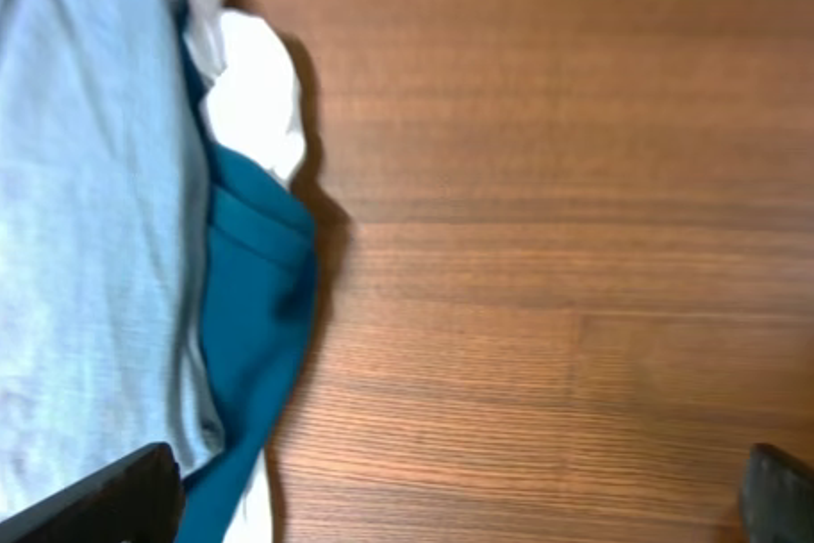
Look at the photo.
Sideways, where's the blue garment at column 259, row 233 compared to the fingertips? No need to be exact.
Answer: 95 millimetres left.
Is the cloth at column 49, row 374 to your left, gripper-wise? (yes/no)
Answer: Yes.
How far forward must the end effector still travel before its fingertips draw level with the blue garment at column 259, row 233? No need to be exact.
Answer: 179 millimetres.
What's the approach distance from the fingertips to the cloth at column 49, row 374? No need to be exact.
Answer: 160 millimetres.
